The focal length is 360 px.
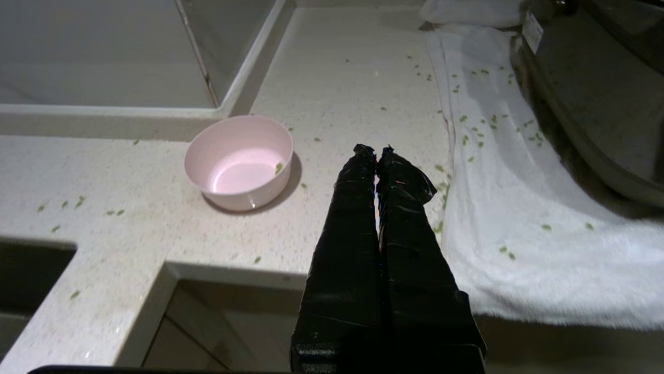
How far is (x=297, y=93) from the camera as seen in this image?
53.7cm

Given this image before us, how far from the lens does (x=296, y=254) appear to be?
1.184 ft

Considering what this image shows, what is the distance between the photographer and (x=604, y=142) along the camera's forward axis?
329mm

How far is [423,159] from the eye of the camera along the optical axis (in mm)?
432

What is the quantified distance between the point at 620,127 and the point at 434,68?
0.30 metres

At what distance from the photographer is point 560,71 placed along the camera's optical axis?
14.72 inches

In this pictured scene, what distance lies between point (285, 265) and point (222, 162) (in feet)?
0.55

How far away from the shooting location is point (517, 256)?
337 mm

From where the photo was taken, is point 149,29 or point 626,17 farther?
point 149,29

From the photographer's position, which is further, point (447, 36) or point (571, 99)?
point (447, 36)

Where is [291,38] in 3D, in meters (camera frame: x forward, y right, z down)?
(0.656, -0.073, -0.273)

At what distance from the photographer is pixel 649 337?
31.7 centimetres

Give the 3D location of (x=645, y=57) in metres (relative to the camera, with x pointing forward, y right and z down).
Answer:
(0.272, 0.245, -0.100)

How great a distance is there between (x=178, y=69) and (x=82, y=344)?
0.969ft

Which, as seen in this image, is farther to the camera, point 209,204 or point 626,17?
point 209,204

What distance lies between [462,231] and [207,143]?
303 mm

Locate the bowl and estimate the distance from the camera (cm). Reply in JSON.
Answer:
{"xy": [240, 159], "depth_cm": 45.0}

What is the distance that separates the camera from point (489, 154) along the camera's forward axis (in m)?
0.43
